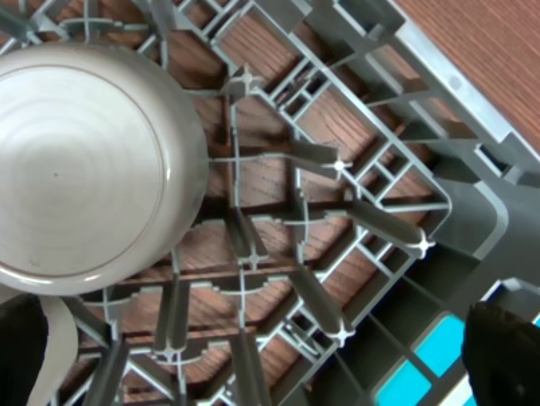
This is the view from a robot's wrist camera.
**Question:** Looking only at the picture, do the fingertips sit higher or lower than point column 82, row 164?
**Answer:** lower

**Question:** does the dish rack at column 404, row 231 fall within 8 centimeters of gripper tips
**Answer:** no

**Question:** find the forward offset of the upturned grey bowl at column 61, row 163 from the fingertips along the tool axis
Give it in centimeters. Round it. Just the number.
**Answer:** 8

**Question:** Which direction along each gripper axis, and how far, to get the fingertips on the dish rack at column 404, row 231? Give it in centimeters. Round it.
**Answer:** 7 to the right, then 4 down, then 10 forward

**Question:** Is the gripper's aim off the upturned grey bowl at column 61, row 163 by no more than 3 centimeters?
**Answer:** no

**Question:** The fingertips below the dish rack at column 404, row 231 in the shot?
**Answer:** yes

